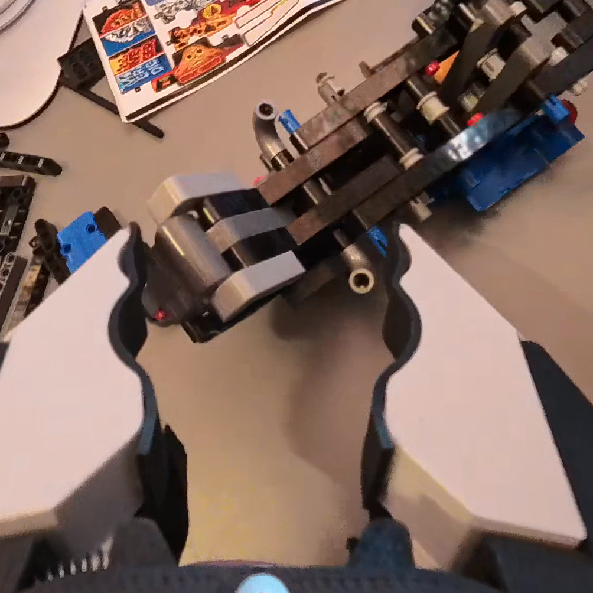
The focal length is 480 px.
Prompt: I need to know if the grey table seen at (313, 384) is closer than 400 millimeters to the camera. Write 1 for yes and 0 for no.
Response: 1

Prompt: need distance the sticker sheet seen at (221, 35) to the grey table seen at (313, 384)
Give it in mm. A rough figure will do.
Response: 199 millimeters

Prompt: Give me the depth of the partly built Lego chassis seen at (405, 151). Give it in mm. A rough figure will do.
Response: 153 millimeters

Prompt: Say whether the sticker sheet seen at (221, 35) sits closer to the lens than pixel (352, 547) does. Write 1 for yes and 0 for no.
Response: 0

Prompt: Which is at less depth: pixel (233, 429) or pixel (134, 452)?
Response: pixel (134, 452)

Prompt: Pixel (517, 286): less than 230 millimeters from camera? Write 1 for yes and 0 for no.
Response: 1

